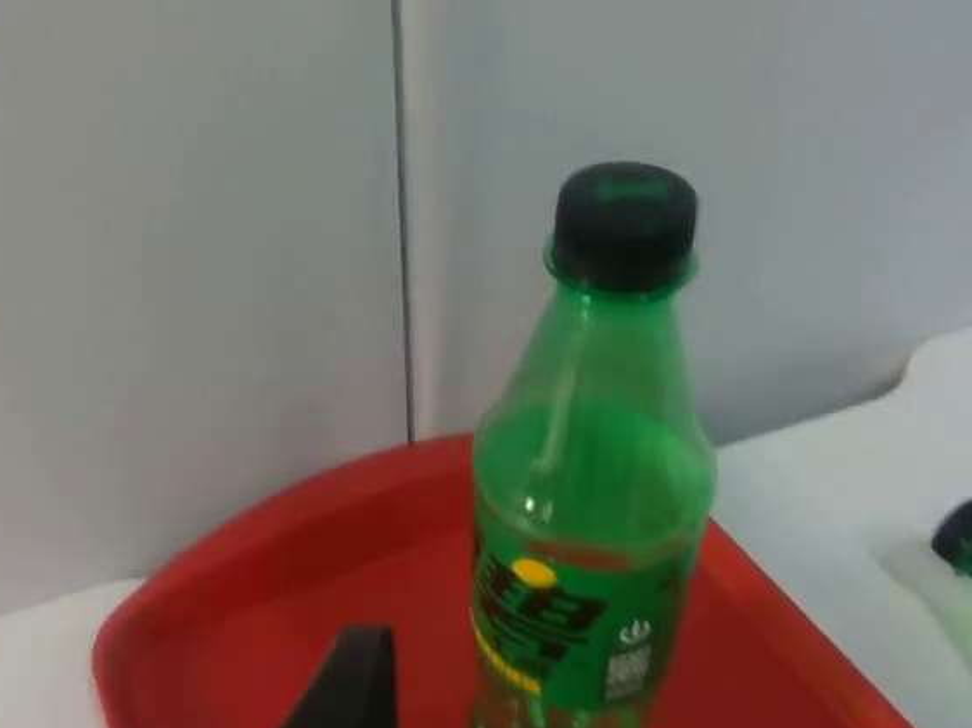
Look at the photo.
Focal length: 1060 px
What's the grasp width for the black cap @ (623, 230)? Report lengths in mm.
27 mm

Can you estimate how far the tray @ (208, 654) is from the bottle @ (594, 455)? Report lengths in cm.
23 cm

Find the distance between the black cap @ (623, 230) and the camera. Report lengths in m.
0.21 m

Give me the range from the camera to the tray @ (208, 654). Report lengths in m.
0.42 m

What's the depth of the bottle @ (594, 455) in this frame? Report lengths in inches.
9 in

